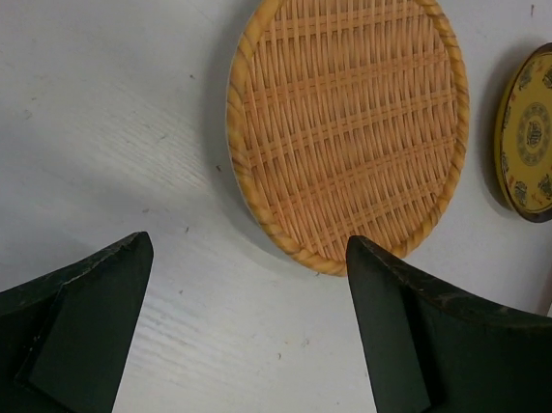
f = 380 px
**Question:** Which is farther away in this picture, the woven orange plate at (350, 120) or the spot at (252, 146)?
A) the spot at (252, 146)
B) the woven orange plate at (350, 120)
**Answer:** B

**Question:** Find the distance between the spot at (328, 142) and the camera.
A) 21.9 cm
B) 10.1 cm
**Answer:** A

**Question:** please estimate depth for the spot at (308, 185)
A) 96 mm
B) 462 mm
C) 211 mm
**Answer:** C

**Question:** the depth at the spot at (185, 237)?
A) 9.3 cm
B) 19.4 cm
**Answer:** B

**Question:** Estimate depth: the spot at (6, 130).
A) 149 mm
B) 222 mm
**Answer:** A

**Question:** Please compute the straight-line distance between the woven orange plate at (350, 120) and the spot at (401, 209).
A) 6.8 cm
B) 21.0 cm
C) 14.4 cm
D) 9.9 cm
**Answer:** A

